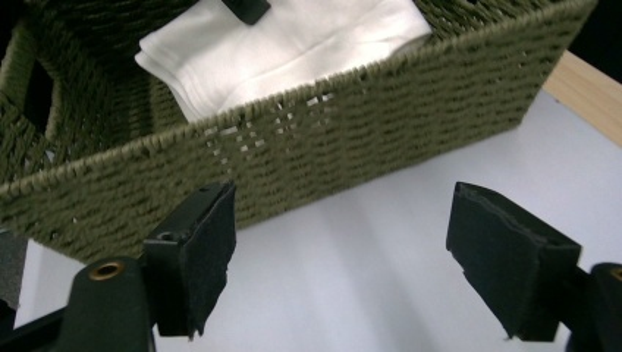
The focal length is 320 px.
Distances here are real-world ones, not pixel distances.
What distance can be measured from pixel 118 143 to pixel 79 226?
0.160 meters

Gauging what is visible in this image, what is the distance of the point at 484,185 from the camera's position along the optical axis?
10.53 inches

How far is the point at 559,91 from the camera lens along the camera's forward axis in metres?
0.320

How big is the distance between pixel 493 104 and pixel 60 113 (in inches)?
14.05

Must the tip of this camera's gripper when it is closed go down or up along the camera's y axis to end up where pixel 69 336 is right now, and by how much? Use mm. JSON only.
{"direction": "down", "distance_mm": 18}

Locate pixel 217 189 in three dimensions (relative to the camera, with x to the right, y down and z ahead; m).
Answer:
(-0.027, 0.004, 0.092)

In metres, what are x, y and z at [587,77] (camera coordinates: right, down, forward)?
(0.286, -0.102, 0.327)

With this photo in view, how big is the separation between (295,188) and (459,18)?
23.6 cm

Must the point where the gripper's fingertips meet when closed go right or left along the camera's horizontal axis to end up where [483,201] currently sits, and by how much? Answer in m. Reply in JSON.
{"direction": "right", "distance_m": 0.037}

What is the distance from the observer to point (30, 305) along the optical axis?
0.805 ft

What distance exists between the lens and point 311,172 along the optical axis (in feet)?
0.785

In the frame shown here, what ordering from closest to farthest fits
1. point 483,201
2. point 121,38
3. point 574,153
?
point 483,201, point 574,153, point 121,38

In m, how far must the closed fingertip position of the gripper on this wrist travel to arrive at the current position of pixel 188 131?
0.100

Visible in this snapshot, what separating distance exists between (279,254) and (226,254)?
16.5cm

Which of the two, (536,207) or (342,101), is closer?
(342,101)

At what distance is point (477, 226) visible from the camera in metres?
0.086

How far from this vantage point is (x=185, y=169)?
19.1 cm

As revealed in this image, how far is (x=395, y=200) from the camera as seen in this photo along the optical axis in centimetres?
26.8

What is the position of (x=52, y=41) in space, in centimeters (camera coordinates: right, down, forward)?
(-23.3, -12.1, 28.5)

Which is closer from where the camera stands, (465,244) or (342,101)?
(465,244)

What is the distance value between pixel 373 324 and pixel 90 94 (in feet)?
1.109

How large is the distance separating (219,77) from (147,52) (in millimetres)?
64

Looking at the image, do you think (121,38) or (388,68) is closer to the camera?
(388,68)

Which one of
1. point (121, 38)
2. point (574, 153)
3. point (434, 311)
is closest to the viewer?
point (434, 311)

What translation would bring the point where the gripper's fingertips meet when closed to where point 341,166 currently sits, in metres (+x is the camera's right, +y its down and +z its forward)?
(0.015, -0.014, 0.134)

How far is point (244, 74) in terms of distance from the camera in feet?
0.810

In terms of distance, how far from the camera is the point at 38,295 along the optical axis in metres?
0.249
